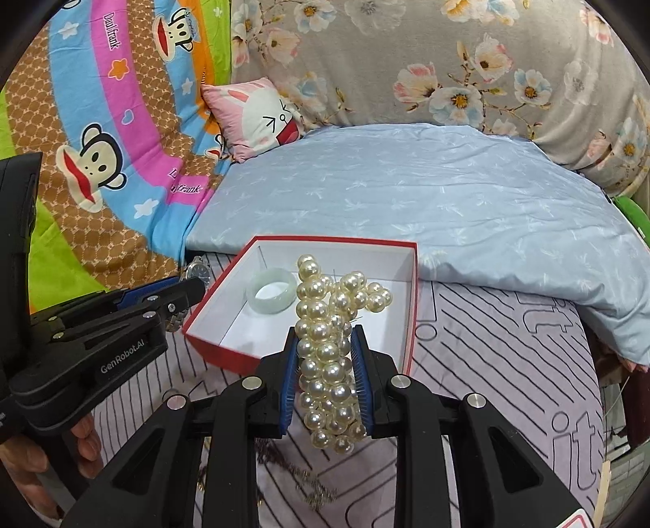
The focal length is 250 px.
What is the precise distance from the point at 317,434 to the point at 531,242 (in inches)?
16.14

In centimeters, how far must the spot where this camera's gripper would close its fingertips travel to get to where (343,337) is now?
1.8

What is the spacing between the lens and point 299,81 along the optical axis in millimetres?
821

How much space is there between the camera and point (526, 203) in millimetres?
392

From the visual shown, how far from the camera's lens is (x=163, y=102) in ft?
1.596

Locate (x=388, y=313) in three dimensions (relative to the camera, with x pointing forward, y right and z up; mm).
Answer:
(296, 75, -49)

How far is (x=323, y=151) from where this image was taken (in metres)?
0.735

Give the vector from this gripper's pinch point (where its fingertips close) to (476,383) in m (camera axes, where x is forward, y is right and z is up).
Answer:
(0.076, 0.151, -0.075)

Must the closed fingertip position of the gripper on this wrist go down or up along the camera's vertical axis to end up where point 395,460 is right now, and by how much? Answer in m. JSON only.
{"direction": "down", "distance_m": 0.126}

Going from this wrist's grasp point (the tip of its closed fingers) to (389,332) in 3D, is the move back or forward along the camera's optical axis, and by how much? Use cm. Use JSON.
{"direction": "forward", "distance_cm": 14.6}

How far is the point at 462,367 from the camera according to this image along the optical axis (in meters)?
0.223

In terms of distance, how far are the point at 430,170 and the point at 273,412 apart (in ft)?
2.033

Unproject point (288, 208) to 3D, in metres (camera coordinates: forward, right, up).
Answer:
(0.463, -0.072, 0.122)

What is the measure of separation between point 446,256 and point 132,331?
329 mm

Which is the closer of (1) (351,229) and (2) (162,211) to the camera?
(1) (351,229)

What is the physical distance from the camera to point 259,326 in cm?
30.9

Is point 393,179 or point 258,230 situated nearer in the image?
point 258,230

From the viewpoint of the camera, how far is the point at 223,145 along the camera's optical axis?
764 mm

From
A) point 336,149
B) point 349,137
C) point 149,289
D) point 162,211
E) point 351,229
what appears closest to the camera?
point 149,289

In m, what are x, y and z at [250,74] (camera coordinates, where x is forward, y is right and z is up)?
(0.794, -0.326, 0.855)

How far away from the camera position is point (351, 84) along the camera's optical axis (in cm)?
78.4

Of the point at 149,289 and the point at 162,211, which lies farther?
the point at 162,211

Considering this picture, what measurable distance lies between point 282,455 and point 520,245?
0.416m

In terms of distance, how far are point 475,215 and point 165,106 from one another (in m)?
0.836

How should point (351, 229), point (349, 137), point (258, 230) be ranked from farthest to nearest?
point (349, 137), point (258, 230), point (351, 229)

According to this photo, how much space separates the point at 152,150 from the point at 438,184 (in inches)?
28.22

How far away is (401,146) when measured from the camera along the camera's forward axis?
71.2cm
